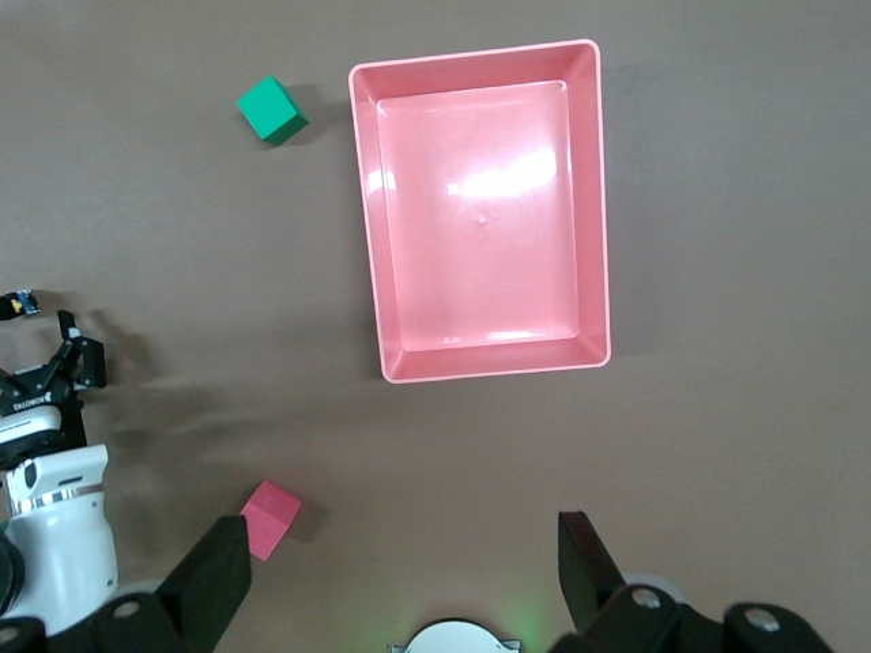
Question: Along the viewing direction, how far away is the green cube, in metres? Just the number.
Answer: 0.561

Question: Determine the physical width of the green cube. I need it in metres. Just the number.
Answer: 0.054

